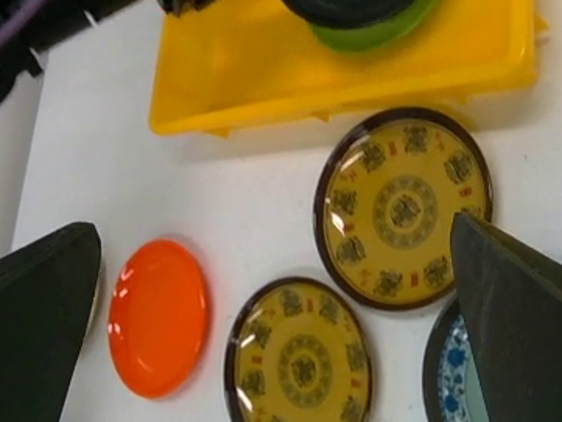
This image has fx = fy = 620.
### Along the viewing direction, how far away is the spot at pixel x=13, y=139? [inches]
About 36 in

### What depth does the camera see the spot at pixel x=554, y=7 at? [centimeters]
About 40 cm

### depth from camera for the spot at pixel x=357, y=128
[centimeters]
About 48 cm

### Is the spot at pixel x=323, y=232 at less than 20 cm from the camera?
No

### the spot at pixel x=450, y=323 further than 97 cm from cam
No

